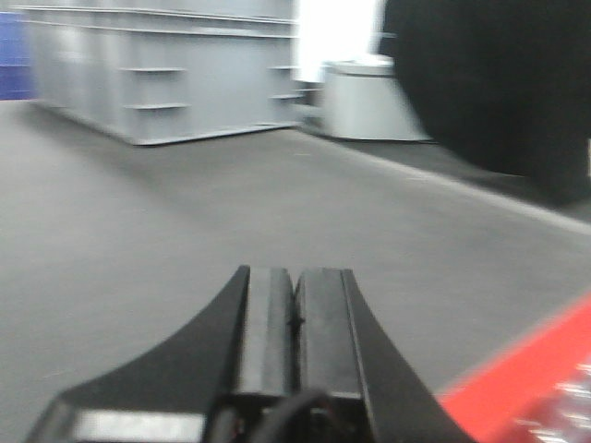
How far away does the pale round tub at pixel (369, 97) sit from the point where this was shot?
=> 35.9 inches
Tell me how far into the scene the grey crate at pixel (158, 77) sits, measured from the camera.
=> 31.5 inches
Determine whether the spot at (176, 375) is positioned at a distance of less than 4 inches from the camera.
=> Yes
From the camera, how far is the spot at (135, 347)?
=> 12.5 inches
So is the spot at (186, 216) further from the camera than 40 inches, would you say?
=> No
